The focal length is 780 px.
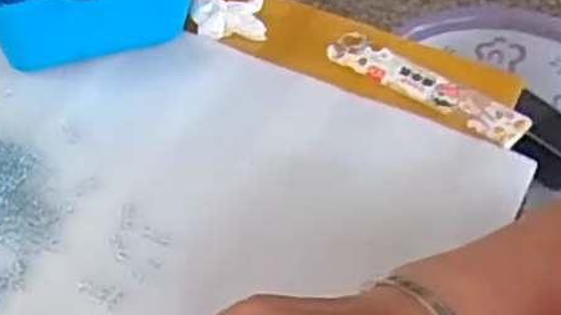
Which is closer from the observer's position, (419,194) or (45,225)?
(45,225)

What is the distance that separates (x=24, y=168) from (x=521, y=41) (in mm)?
617

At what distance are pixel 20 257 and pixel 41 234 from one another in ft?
0.061

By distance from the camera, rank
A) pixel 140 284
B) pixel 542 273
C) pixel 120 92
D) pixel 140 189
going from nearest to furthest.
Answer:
pixel 542 273 → pixel 140 284 → pixel 140 189 → pixel 120 92

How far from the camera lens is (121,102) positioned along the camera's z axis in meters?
0.504

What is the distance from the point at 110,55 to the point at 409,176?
0.692 ft

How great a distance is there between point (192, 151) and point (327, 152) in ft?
0.277

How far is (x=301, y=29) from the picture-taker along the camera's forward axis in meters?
0.573

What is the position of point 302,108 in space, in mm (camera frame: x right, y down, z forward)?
(13, -31, 520)

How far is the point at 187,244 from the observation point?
43.7cm

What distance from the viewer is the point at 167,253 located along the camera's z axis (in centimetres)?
42.9

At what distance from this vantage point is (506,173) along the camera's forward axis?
490mm

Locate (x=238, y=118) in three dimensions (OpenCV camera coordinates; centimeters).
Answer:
(-2.8, -2.5, 50.9)

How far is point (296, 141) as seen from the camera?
0.504 m

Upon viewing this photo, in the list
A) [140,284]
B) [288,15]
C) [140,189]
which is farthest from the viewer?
[288,15]

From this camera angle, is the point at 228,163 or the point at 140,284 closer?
the point at 140,284

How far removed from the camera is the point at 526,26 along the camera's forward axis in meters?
0.897

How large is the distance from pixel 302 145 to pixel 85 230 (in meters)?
0.150

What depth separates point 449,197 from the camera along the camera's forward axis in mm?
480

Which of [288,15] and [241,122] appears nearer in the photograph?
[241,122]

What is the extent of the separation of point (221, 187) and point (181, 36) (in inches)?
5.02

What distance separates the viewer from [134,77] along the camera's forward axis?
1.701ft

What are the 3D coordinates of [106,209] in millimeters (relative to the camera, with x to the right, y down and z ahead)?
(-101, 30, 445)
